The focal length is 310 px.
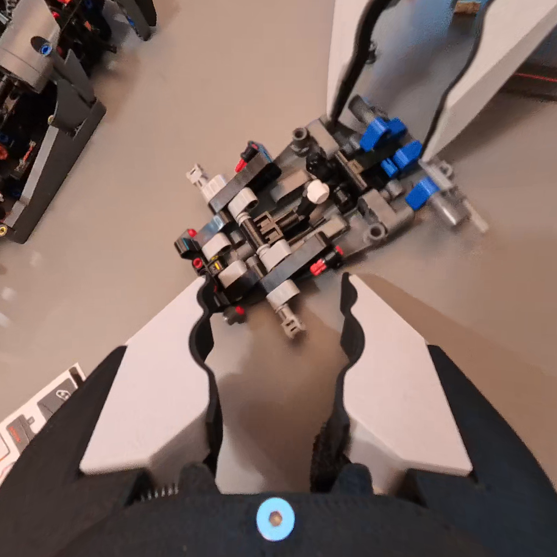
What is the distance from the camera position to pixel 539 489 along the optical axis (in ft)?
0.175

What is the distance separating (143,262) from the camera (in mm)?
176

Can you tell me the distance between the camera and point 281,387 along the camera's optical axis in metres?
0.147

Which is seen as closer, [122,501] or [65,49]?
[122,501]

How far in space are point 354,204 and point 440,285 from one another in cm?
5.8

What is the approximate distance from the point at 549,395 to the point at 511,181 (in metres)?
0.102

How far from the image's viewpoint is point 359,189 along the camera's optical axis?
0.150m

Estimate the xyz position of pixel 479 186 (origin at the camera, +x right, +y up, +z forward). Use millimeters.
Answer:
(100, 44, 158)

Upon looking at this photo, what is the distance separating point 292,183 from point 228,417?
0.402ft

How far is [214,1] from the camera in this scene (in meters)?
0.216

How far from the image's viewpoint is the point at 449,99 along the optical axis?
125 mm

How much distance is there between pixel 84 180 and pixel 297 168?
0.134 meters

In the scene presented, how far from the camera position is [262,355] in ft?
0.500

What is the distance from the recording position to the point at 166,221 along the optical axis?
181 millimetres

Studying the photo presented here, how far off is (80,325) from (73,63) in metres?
0.146

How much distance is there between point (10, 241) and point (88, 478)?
200mm

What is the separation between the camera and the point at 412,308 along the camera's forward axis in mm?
147

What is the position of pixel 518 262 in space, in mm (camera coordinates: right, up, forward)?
(113, 7, 146)

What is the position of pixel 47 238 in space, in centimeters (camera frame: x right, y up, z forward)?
(-14.2, 2.3, 19.0)
